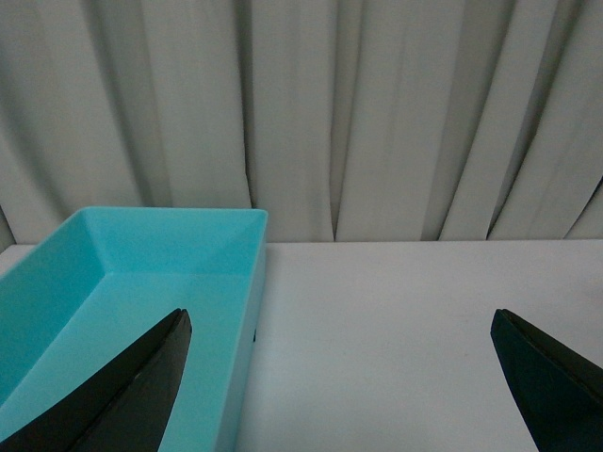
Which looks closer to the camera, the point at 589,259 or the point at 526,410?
the point at 526,410

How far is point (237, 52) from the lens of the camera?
1.407 feet

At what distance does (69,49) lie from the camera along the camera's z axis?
1.349 feet

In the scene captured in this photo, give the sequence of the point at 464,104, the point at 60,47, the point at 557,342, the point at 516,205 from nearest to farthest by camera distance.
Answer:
the point at 557,342 < the point at 60,47 < the point at 464,104 < the point at 516,205

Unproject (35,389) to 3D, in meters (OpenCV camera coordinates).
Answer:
(-0.258, 0.153, 0.362)

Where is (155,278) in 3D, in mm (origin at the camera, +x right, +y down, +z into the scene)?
(-193, 62, 499)

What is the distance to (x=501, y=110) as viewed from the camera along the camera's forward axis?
0.461m

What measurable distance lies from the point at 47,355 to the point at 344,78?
17.91 inches

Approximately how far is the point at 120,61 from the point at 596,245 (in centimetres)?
72.7

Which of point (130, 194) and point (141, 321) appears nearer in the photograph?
point (141, 321)

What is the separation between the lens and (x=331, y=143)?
1.637ft

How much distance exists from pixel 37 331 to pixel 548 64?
65.9 centimetres

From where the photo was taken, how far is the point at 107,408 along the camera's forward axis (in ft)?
0.214

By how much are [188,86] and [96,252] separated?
0.245 meters

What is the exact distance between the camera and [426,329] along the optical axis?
1.430 ft

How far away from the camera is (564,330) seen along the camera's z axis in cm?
43.8

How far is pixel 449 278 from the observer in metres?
0.511

